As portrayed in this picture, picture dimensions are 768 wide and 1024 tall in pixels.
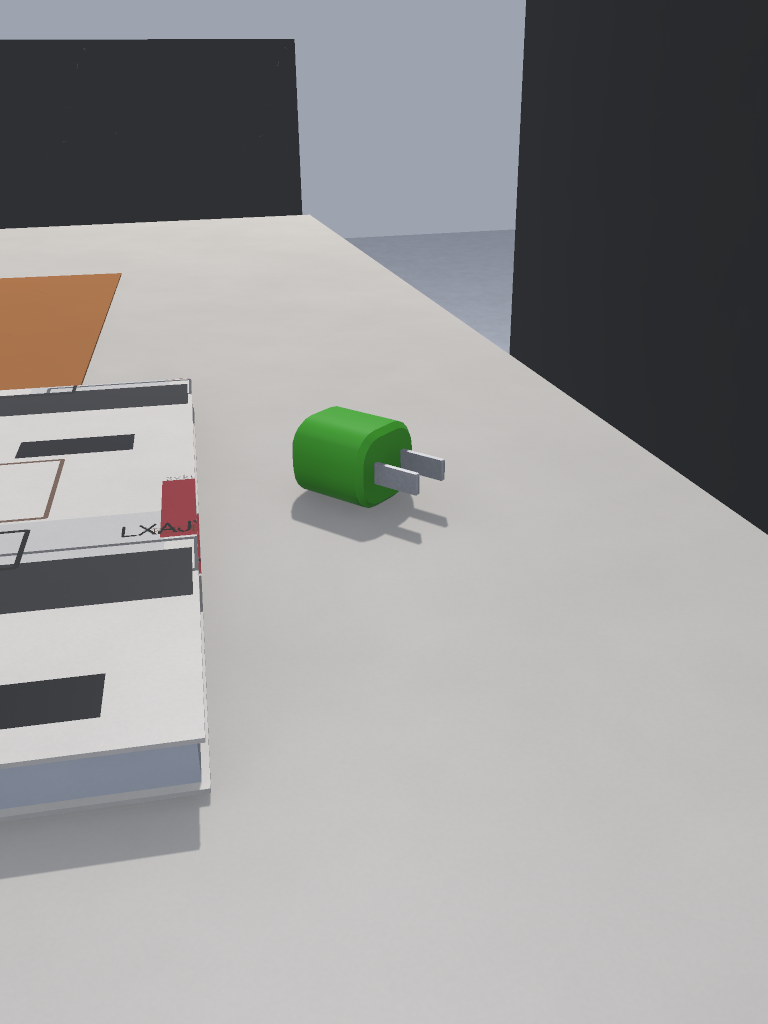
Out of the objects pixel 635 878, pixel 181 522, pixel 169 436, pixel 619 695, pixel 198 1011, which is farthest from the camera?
pixel 169 436

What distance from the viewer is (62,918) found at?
144mm

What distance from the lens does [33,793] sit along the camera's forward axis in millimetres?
162

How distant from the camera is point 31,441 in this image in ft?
0.959

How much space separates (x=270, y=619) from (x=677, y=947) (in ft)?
0.377

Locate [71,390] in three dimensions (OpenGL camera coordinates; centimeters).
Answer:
(-11.1, 4.3, -33.9)

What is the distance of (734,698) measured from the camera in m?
0.192

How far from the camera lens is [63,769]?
161 mm

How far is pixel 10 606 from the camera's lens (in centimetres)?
20.2

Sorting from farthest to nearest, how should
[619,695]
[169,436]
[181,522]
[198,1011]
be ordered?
[169,436] → [181,522] → [619,695] → [198,1011]

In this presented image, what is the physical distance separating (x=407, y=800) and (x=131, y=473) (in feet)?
0.462

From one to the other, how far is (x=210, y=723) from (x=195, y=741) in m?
0.025

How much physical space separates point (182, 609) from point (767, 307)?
469 mm

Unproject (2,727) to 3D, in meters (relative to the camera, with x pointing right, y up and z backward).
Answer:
(-0.066, -0.037, -0.165)

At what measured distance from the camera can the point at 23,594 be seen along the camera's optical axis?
207 mm

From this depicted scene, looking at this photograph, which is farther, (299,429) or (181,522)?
(299,429)

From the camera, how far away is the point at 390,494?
0.280 m

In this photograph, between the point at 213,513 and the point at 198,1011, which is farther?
the point at 213,513

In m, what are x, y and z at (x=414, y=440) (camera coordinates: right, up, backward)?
(0.010, 0.025, -0.327)

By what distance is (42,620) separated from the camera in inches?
7.74

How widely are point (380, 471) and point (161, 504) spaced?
0.061 m

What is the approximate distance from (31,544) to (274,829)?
0.347ft

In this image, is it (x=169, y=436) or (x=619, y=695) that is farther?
(x=169, y=436)
